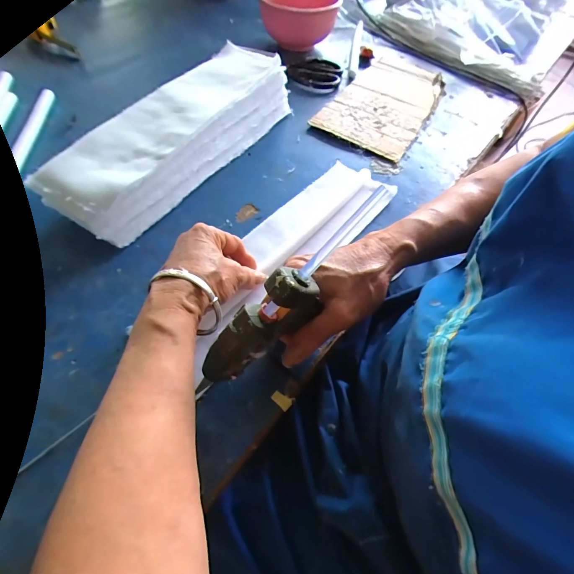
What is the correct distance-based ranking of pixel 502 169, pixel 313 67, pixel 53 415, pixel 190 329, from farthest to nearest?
pixel 313 67
pixel 502 169
pixel 53 415
pixel 190 329

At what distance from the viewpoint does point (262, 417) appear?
0.872ft

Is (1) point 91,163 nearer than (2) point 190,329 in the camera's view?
No

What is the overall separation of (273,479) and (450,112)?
582 millimetres

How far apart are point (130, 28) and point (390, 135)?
1.971 feet

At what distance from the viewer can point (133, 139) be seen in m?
0.358

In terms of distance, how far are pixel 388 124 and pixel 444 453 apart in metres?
0.477

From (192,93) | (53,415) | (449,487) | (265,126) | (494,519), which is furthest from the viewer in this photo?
(265,126)

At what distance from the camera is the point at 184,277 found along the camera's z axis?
22.8cm

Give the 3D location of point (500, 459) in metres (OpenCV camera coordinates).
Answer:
(0.071, 0.058, 0.108)

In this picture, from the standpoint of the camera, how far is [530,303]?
154 millimetres

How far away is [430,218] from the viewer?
26.6 cm

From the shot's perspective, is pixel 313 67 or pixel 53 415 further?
pixel 313 67

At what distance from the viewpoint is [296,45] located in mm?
613

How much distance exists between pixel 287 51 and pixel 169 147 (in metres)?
0.406

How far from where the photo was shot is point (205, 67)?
441mm

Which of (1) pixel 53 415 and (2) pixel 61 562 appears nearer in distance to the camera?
(2) pixel 61 562

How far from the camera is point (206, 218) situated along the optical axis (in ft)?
1.237

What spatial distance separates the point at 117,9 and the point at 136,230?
2.090ft

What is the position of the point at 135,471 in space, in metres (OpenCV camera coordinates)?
(-0.067, 0.081, 0.143)

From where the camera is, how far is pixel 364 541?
0.866 feet

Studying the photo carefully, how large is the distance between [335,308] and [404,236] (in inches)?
3.24

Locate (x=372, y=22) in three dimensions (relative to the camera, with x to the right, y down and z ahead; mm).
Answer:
(177, -546, 669)
